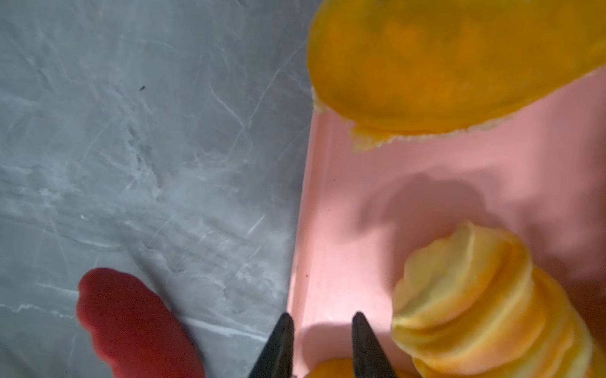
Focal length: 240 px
> Say the depth of the spot at pixel [102, 67].
(1) 60 centimeters
(2) 13 centimeters
(3) 28 centimeters
(2)
> From where this photo was taken, how far away is the spot at pixel [251, 219]?
(1) 26 centimeters
(2) 51 centimeters
(3) 102 centimeters
(4) 13 centimeters
(4)
> What's the straight distance from the spot at pixel [477, 209] over to the spot at pixel [79, 203]?
(1) 10 centimeters
(2) 21 centimeters
(2)
> State how much farther from the camera the spot at pixel [79, 203] is than the spot at pixel [477, 209].
(1) 2 centimeters
(2) 3 centimeters
(2)
> How far from the camera would you say the spot at pixel [311, 269] is?
(1) 6 centimeters
(2) 13 centimeters
(3) 1 centimeter
(4) 3 centimeters
(2)
> Estimate depth: the spot at pixel [307, 375].
(1) 20 centimeters
(2) 8 centimeters
(3) 13 centimeters
(3)
> Q: distance between the spot at pixel [251, 219] and the spot at pixel [290, 238]?
(1) 1 centimeter
(2) 5 centimeters
(3) 2 centimeters
(3)
